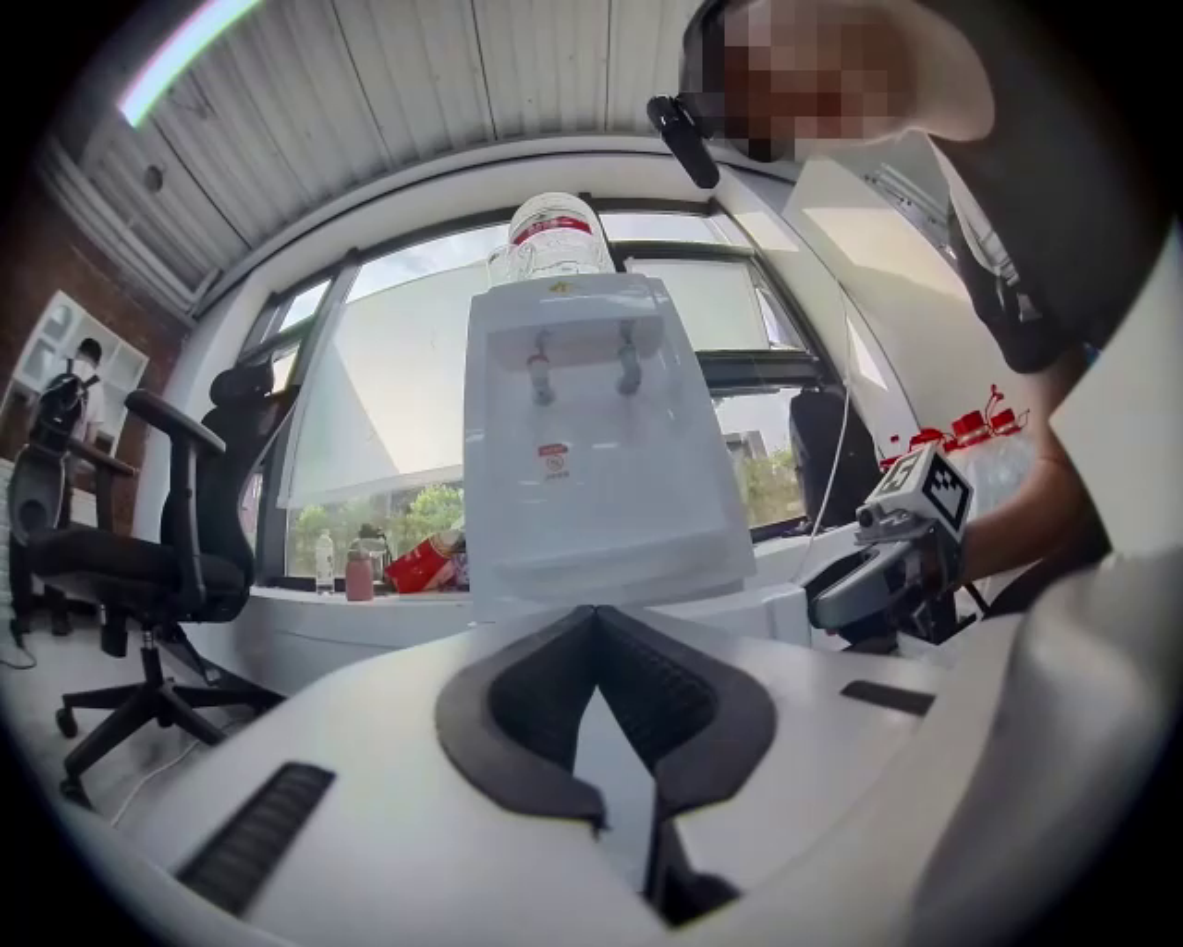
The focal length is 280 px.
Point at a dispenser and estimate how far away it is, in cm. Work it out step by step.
Location: (594, 444)
Endpoints: (464, 457), (717, 428)
Size in pixels = sqrt((717 - 464)**2 + (457 - 428)**2) = 255 px
Actual size ~ 29.3 cm
Distance = focal length * actual size / size in pixels = 280 * 29.3 / 255 = 32.2 cm
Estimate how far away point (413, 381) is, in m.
1.053
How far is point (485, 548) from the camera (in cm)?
26.2
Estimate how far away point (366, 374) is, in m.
1.073
